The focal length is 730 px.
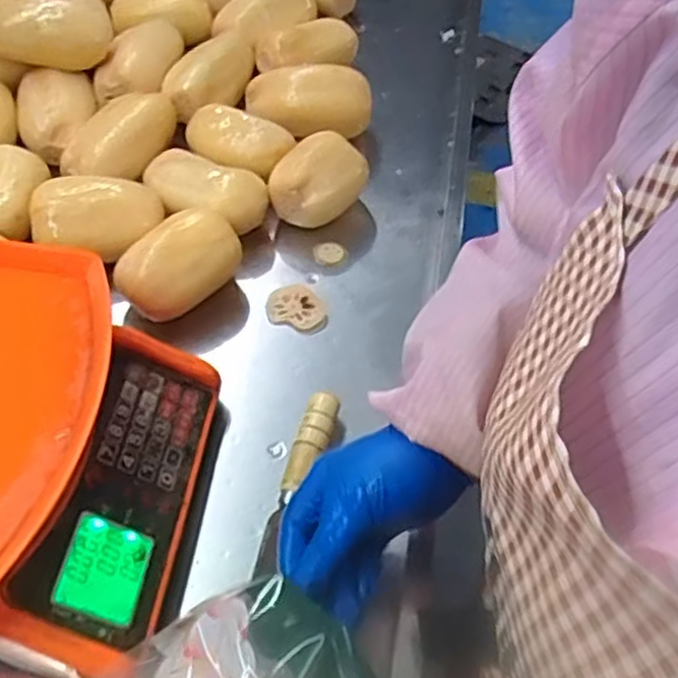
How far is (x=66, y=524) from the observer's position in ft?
1.55

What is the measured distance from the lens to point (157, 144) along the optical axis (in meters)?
0.73

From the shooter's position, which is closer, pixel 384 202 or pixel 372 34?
pixel 384 202

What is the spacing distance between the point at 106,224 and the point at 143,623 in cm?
34.7

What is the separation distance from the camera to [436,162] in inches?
31.33

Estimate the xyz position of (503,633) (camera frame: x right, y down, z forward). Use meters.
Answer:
(0.065, 0.116, 0.296)

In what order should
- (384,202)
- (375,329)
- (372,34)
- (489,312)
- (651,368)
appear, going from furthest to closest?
(372,34) > (384,202) > (375,329) > (489,312) > (651,368)

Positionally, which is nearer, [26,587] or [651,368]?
[651,368]

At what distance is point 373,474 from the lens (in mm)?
444

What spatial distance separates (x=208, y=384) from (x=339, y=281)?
179 millimetres

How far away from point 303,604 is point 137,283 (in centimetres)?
30.3

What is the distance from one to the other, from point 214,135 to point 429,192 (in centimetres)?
23.3

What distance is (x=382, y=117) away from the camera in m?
0.85

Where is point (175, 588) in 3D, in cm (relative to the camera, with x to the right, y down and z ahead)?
(-11.1, 16.8, 50.3)

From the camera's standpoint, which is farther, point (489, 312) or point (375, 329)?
point (375, 329)

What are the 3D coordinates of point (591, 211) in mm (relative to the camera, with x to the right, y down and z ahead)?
(94, -47, 270)

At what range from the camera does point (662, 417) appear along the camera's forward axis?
0.717 feet

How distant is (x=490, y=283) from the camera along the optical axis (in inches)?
18.19

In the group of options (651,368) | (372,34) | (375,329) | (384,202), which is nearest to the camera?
(651,368)

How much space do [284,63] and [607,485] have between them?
26.51 inches

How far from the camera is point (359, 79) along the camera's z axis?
0.80 m

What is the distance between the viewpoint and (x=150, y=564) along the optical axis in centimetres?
49.9

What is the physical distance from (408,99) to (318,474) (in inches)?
21.65
